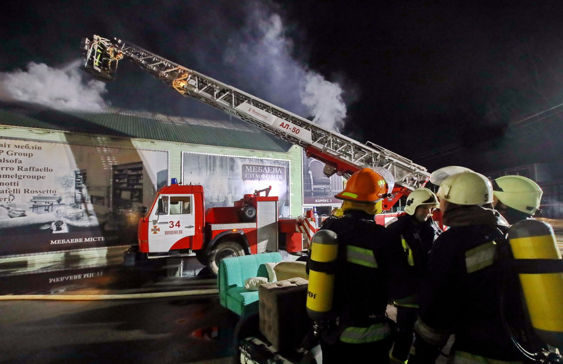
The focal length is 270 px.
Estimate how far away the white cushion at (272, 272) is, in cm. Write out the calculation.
Edges: (272, 262), (272, 282)
True span ≈ 31.6 cm
Apparent span = 282 − 262 = 20 px
Distance = focal length × true span ÷ apparent span = 270 × 31.6 ÷ 20 = 426.6 cm
